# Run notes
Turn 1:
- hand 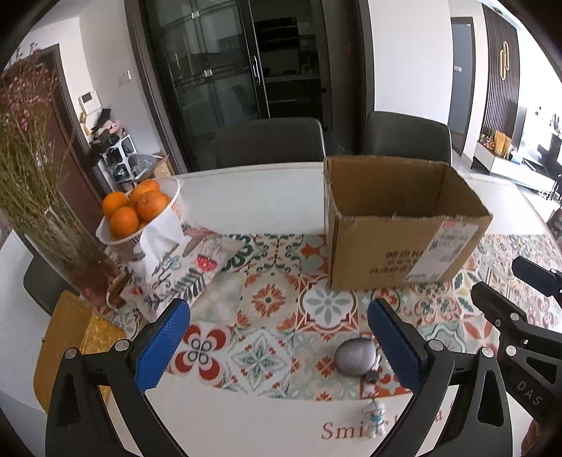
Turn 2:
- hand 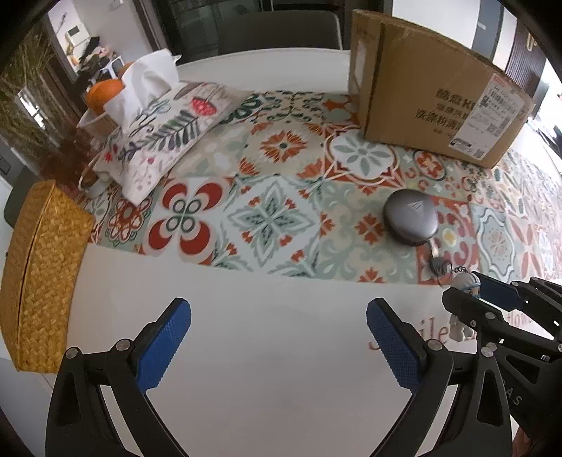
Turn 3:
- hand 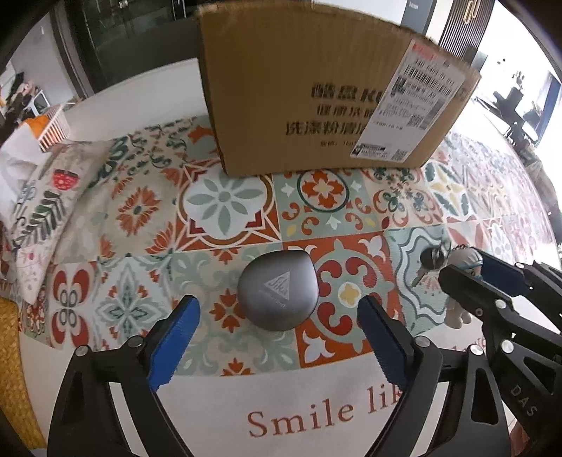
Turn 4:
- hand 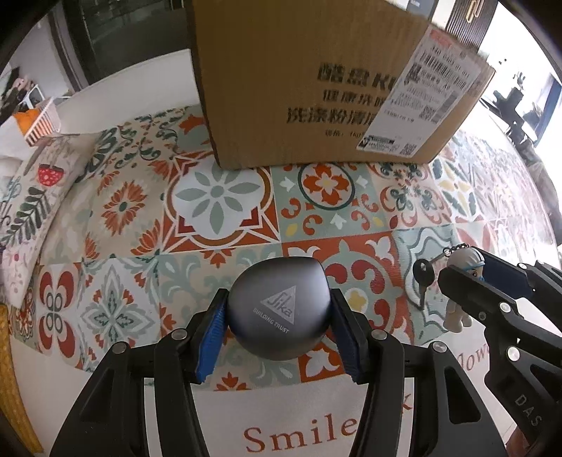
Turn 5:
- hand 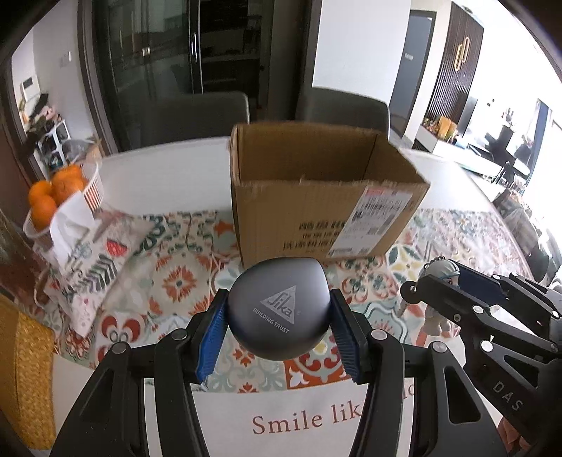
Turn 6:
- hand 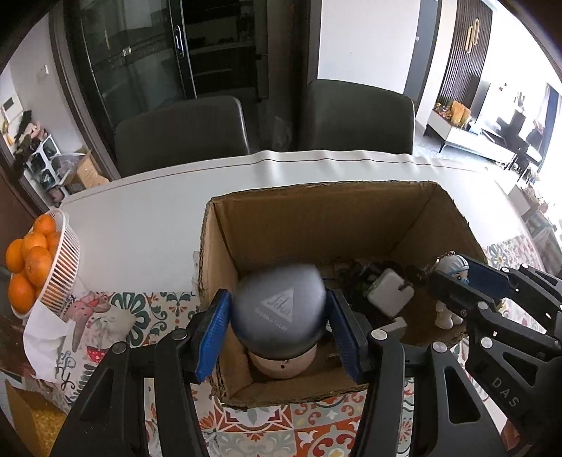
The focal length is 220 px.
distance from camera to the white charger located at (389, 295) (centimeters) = 22
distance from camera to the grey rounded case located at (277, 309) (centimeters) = 10
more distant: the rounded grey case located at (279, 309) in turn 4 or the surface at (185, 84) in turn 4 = surface at (185, 84) in turn 4
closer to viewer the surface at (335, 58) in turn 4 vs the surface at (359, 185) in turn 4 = surface at (335, 58) in turn 4
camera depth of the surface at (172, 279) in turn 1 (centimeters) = 31
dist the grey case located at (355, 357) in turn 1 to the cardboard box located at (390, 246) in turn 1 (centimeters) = 15
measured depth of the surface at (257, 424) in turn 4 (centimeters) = 11
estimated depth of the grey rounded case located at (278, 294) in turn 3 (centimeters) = 13
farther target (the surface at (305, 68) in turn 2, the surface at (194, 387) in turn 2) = surface at (305, 68) in turn 2
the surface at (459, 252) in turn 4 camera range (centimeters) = 10
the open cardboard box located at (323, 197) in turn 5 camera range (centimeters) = 21
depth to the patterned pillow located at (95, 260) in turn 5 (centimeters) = 23
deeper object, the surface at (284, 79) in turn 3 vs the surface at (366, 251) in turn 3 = surface at (366, 251) in turn 3
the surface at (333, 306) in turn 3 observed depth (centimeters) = 16
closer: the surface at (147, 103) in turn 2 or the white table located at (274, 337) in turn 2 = white table located at (274, 337) in turn 2
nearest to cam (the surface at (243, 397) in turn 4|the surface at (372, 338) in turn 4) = surface at (372, 338) in turn 4
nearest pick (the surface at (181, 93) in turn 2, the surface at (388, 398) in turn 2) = surface at (388, 398) in turn 2
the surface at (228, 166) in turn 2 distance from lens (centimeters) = 24
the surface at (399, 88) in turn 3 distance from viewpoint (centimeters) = 12
